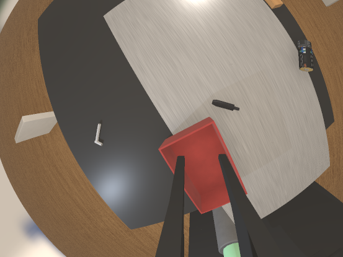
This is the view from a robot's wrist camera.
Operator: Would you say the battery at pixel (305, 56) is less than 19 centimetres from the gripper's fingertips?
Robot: nope
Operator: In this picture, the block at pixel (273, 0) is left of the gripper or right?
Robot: right
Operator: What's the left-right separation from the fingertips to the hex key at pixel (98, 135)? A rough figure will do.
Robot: left 20 centimetres
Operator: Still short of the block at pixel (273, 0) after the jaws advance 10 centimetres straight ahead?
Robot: yep
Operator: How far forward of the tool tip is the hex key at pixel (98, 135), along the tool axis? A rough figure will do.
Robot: roughly 12 centimetres
